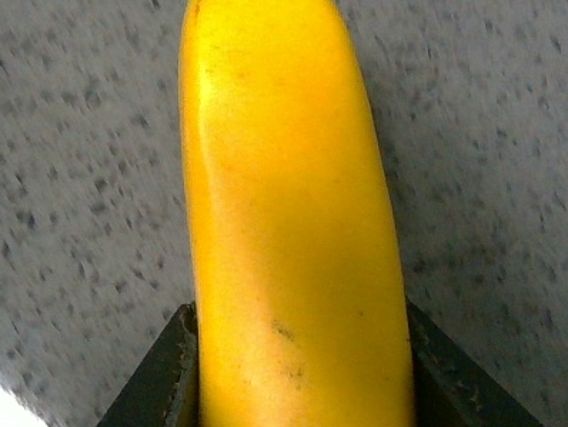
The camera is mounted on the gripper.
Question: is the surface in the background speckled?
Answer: yes, it's grey with darker specks all over it.

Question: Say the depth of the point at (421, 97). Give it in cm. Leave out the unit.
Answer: 13.9

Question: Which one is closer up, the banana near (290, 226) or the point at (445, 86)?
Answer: banana near (290, 226)

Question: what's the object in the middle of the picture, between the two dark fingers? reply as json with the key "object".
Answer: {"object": "banana"}

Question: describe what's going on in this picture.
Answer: a yellow banana is seen close up, running from the top of the picture to the bottom, with dark gripper fingers on either side of its lower end. behind it is a grey speckled surface, and there's a bright white patch in the bottom left corner.

